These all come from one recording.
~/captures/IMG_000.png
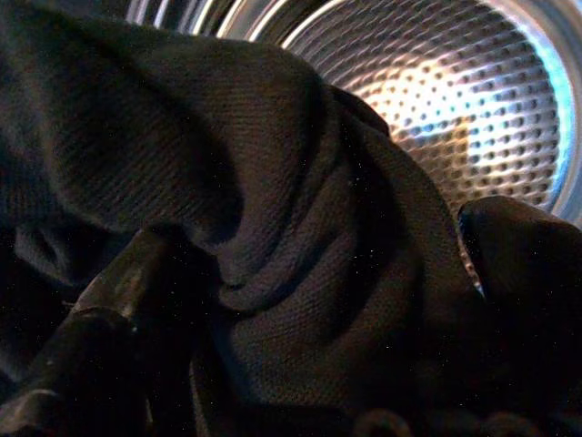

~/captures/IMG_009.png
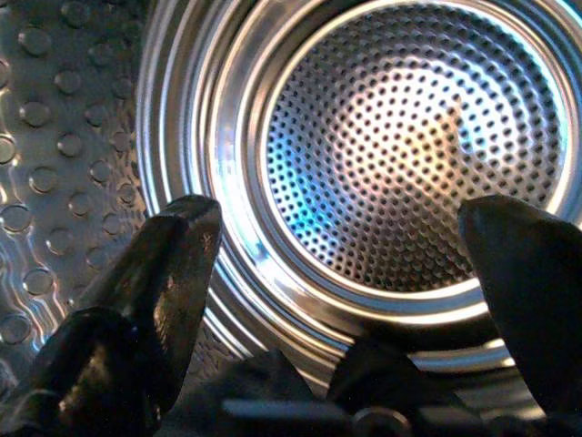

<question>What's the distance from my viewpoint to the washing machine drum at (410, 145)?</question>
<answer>41.1 cm</answer>
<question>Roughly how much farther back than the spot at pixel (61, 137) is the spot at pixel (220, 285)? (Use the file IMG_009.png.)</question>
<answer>11.1 cm</answer>
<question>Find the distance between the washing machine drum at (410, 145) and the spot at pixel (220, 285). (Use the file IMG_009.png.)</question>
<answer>27.6 cm</answer>
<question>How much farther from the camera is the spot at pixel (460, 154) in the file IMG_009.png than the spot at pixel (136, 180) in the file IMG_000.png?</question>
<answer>32.9 cm</answer>
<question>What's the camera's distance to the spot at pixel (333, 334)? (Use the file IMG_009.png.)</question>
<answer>43.3 cm</answer>
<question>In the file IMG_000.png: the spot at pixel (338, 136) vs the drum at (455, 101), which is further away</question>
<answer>The drum at (455, 101)</answer>
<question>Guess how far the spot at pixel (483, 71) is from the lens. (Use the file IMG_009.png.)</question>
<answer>36.6 cm</answer>
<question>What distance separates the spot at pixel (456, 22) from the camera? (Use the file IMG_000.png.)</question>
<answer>33.4 cm</answer>
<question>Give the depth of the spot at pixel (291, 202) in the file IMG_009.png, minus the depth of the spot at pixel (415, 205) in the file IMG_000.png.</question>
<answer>38.7 cm</answer>
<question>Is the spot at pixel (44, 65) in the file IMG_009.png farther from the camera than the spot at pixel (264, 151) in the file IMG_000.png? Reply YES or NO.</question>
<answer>YES</answer>
